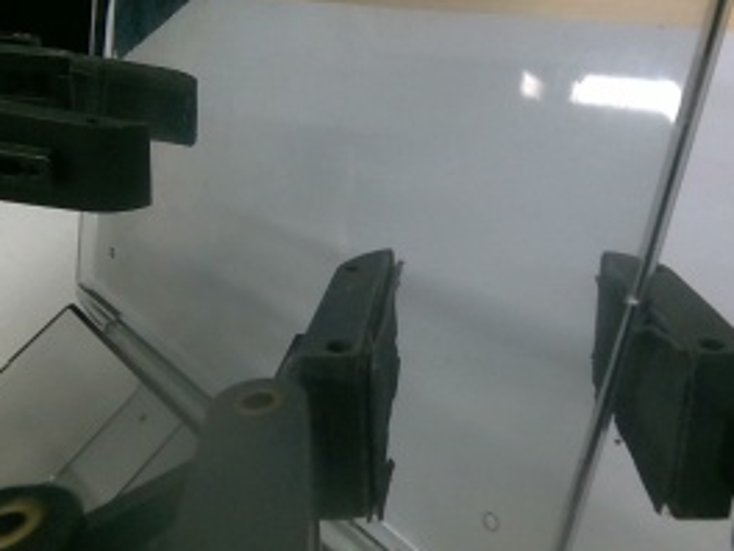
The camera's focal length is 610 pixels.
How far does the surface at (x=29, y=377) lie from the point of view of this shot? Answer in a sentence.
It's about 21.1 cm away.

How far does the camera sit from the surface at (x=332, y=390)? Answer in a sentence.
That's 7.0 cm.

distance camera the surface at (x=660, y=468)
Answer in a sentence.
It's 7.3 cm away.

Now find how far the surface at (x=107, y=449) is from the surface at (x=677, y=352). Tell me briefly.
Close to 21.2 cm.

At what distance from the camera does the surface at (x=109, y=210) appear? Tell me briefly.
Around 16.1 cm.

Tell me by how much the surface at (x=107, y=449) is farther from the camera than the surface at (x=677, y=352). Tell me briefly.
16.1 cm more distance.

